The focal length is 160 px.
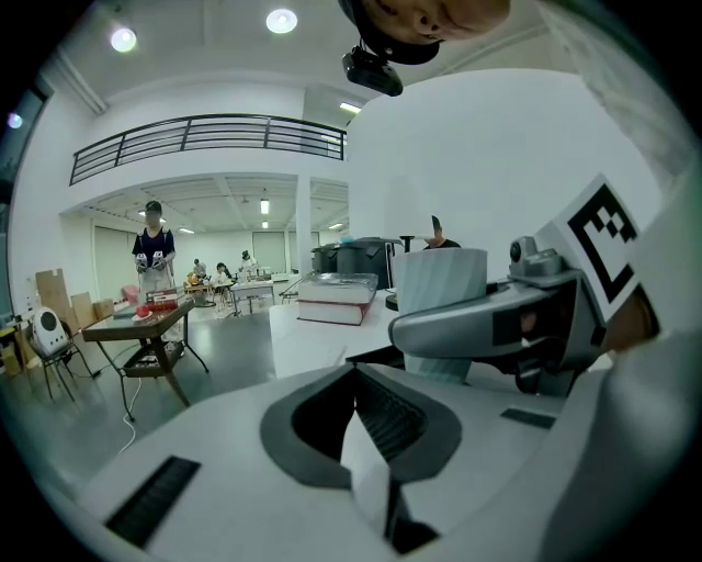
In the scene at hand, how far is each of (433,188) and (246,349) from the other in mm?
2754

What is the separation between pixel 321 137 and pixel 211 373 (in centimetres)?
430.2

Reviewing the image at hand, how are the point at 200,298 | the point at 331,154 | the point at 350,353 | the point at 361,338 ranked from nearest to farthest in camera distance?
the point at 350,353, the point at 361,338, the point at 331,154, the point at 200,298

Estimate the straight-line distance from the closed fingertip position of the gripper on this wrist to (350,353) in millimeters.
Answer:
171

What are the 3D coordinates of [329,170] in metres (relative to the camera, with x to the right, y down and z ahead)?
(-0.450, -2.110, 2.866)

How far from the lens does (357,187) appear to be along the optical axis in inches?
104.46

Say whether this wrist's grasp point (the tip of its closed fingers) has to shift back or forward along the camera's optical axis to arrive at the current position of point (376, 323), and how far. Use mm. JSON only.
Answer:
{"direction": "forward", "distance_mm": 276}

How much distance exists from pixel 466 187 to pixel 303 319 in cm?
160.9

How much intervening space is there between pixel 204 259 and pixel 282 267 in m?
2.515

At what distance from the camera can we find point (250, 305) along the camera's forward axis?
8.931ft

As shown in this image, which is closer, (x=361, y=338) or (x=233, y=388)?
(x=361, y=338)

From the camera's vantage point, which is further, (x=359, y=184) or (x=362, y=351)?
(x=359, y=184)

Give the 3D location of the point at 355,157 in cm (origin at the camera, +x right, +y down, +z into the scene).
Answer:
(5.6, -218.8, 258.3)

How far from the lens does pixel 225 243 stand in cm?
433.7

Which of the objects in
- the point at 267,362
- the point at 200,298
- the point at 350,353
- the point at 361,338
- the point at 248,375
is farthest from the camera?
the point at 200,298

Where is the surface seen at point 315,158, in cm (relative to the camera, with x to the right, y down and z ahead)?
(-71.5, -230.6, 271.5)

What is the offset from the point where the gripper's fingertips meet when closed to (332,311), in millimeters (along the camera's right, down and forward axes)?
(-54, 22, 270)

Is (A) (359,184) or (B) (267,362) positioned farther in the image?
(A) (359,184)

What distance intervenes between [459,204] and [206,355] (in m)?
3.118

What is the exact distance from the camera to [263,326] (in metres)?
2.329

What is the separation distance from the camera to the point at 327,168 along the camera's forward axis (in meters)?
2.842

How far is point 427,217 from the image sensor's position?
0.420 meters

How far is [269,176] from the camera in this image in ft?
8.359

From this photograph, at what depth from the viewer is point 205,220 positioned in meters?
3.811

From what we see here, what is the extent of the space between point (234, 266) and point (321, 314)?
546.3 cm

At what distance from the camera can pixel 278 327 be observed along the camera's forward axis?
376mm

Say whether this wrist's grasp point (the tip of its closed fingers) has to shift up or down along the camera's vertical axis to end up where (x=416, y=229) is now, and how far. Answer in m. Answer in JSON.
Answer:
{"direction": "up", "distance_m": 0.179}
